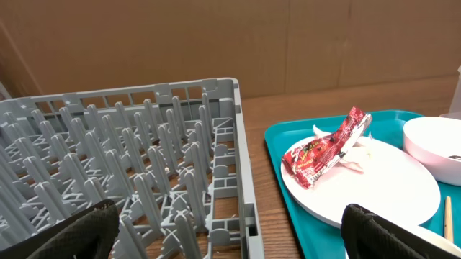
(1) Is the wrapper at [328, 147] on the gripper's right or left side?
a: right
b: left
Solution: a: right
(2) how far left or right do the fingers have to go to be in line with the plate at [390, 188]
a: 8.1 inches right
b: 8.1 inches left
Solution: a: 8.1 inches right
(3) How deep is the plate at [390, 188] relative to the fingertips, in the gripper's pointing direction?
a: 2.3 inches
b: 3.3 inches
c: 6.6 inches
d: 4.7 inches
Solution: c: 6.6 inches
(4) I need the approach-axis distance from the fingertips to the wrapper at [328, 147].
a: 5.3 inches
b: 3.4 inches
c: 12.8 inches
d: 8.2 inches
Solution: d: 8.2 inches
